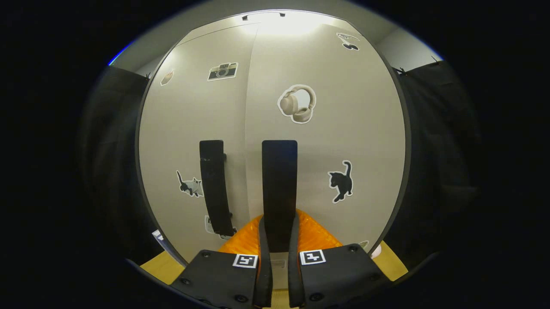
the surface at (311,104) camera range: 15.8 centimeters
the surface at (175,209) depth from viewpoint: 18.9 centimeters
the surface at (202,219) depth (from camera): 18.8 centimeters
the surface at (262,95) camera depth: 15.9 centimeters
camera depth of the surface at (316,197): 16.8 centimeters
